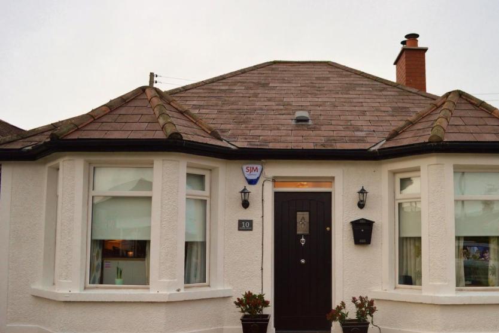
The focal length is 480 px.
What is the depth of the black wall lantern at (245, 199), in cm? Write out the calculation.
Endpoints: (244, 186), (247, 208)
Physical size ~ 37.1 cm
Size in the image = sqrt((247 - 244)**2 + (208 - 186)**2) = 22 px
Depth = focal length * physical size / size in the image = 480 * 37.1 / 22 = 809.5 cm
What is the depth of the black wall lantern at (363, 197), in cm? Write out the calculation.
Endpoints: (363, 186), (359, 209)
Physical size ~ 37.7 cm
Size in the image = sqrt((363 - 359)**2 + (209 - 186)**2) = 23 px
Depth = focal length * physical size / size in the image = 480 * 37.7 / 23 = 786.8 cm
